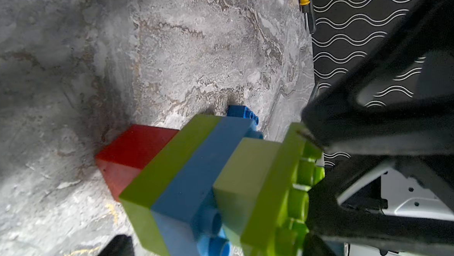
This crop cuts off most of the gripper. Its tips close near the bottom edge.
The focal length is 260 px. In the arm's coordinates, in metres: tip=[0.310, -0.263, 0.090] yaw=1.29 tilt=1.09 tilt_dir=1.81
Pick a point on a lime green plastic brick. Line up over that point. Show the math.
Lime green plastic brick: at (239, 181)
Going straight down, the gripper lands at: (217, 249)
Error right in the picture ≈ 0.009 m
Error up in the picture ≈ 0.021 m
Picture right, in the arm's axes = (cos(yaw), sin(yaw)) = (cos(1.29), sin(1.29)) = (0.277, 0.961)
Picture up, in the arm's axes = (-sin(yaw), cos(yaw)) = (-0.961, 0.277)
Move = error right × picture right + error up × picture up = 0.009 × (0.277, 0.961) + 0.021 × (-0.961, 0.277) = (-0.018, 0.014) m
New position = tip + move = (0.310, -0.263) + (-0.018, 0.014) = (0.292, -0.249) m
Length of the move = √((-0.018)² + 0.014²) = 0.023 m
Lined up to begin with (within 0.02 m)? 0.023 ≥ 0.02, so no
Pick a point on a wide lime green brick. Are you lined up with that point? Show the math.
Wide lime green brick: at (142, 193)
Going straight down, the gripper lands at: (217, 249)
Error right in the picture ≈ -0.005 m
Error up in the picture ≈ 0.014 m
Picture right, in the arm's axes = (cos(yaw), sin(yaw)) = (cos(1.29), sin(1.29)) = (0.277, 0.961)
Picture up, in the arm's axes = (-sin(yaw), cos(yaw)) = (-0.961, 0.277)
Move = error right × picture right + error up × picture up = -0.005 × (0.277, 0.961) + 0.014 × (-0.961, 0.277) = (-0.015, -0.001) m
New position = tip + move = (0.310, -0.263) + (-0.015, -0.001) = (0.295, -0.264) m
Length of the move = √((-0.015)² + (-0.001)²) = 0.015 m
Lined up (within 0.02 m)? 0.015 < 0.02, so yes
